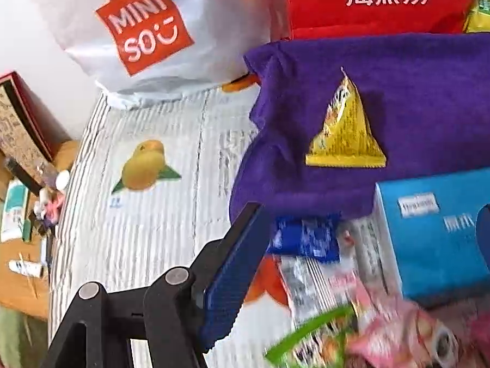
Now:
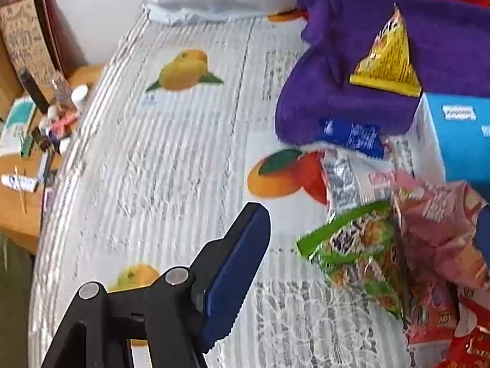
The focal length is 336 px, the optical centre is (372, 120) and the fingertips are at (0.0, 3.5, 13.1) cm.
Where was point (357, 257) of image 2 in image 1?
out of view
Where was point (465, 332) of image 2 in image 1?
out of view
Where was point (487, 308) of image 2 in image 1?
out of view
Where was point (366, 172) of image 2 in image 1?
[325, 275]
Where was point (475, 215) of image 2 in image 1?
[429, 340]
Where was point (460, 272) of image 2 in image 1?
out of view
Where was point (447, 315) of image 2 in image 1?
out of view
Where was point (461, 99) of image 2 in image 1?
[421, 184]
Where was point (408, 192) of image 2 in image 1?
[362, 309]
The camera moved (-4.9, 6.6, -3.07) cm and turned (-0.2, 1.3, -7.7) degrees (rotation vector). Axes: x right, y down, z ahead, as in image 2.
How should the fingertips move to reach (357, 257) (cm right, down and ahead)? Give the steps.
In image 1: out of view, so can't triangulate
Estimated depth ≈ 19.6 cm
Right of the camera ≈ -0.9 cm
Down from the camera ≈ 8.4 cm
Offset = (right, down, depth) - fingertips = (-0.9, 8.4, 19.6) - (0.0, 3.5, 13.1) = (-0.9, 4.9, 6.5) cm
Would the fingertips close on that exact spot? no
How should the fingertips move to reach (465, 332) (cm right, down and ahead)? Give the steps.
In image 1: out of view, so can't triangulate
Estimated depth ≈ 17.2 cm
Right of the camera ≈ 5.8 cm
Down from the camera ≈ 13.1 cm
Offset = (right, down, depth) - fingertips = (5.8, 13.1, 17.2) - (0.0, 3.5, 13.1) = (5.8, 9.6, 4.1) cm
Would the fingertips close on that exact spot? no
